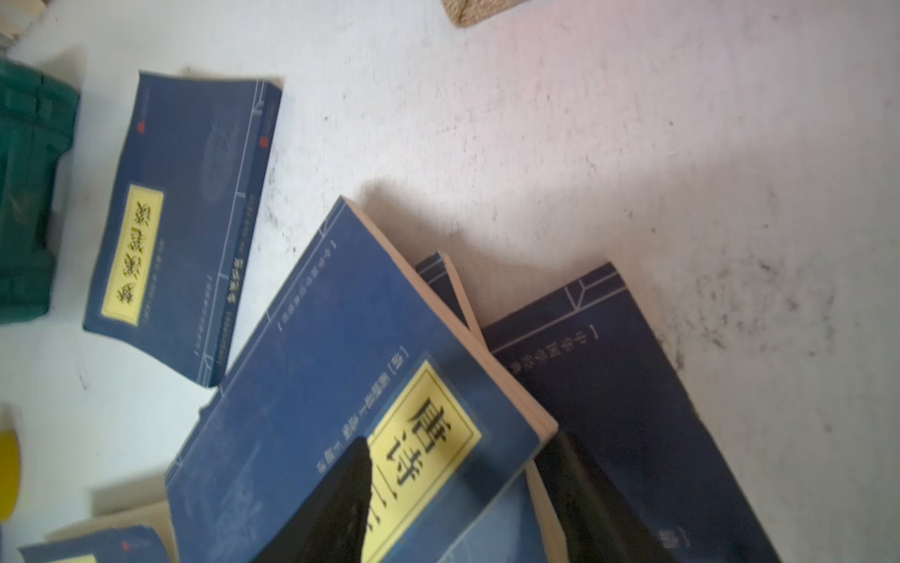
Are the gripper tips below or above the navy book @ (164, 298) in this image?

Below

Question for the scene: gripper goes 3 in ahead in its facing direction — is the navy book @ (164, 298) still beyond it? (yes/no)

Yes

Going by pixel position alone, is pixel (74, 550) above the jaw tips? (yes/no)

No

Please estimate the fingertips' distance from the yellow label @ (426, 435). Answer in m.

About 0.012 m

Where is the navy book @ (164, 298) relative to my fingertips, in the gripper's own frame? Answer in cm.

Left 21.5 cm, down 2.7 cm, forward 13.3 cm

